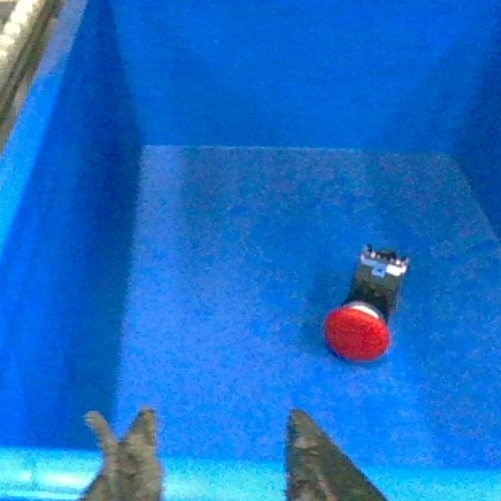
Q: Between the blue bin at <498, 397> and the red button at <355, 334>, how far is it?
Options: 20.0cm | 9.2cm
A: 9.2cm
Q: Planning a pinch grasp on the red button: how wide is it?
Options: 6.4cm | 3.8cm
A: 3.8cm
